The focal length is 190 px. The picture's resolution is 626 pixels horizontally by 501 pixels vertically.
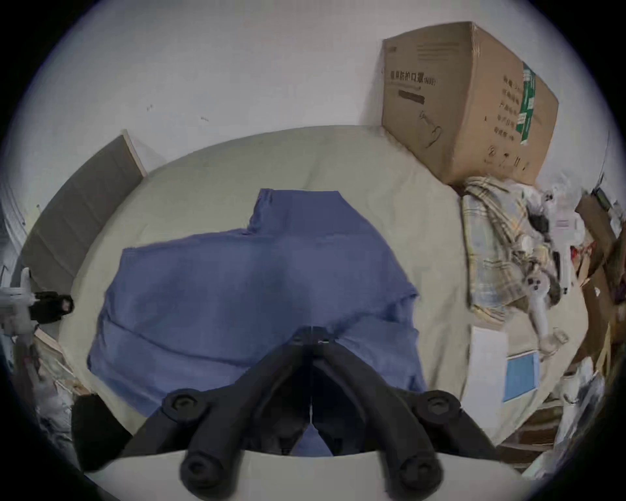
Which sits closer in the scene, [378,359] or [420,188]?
[378,359]

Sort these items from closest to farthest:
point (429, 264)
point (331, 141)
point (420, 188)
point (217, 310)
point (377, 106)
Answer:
1. point (217, 310)
2. point (429, 264)
3. point (420, 188)
4. point (331, 141)
5. point (377, 106)

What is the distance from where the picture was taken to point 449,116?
12.42 inches

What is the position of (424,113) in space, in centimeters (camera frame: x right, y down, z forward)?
(36.3, -44.7, 42.0)

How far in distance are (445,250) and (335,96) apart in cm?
85.7

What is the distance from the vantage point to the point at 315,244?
0.950ft

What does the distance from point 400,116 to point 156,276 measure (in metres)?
0.95

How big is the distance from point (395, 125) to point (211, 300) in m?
0.90

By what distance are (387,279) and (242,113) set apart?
0.98m

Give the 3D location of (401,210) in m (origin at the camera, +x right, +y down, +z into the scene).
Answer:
(0.185, -0.085, 0.352)

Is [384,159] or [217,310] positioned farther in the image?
[384,159]

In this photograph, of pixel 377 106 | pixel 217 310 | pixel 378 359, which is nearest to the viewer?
pixel 378 359

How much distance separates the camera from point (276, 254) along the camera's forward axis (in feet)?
0.93

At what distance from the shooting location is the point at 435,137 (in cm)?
41.1

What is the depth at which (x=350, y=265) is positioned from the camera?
26.4 centimetres

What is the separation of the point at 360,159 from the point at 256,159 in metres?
0.35

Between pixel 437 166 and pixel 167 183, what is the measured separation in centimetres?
100.3

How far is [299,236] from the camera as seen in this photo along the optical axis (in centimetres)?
30.3

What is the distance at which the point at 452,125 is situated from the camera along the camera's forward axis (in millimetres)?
318

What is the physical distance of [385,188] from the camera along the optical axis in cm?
40.3

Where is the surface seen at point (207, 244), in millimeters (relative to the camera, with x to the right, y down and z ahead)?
(-201, -13, 315)

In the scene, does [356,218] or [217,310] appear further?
[356,218]

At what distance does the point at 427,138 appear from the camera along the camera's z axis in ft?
1.46
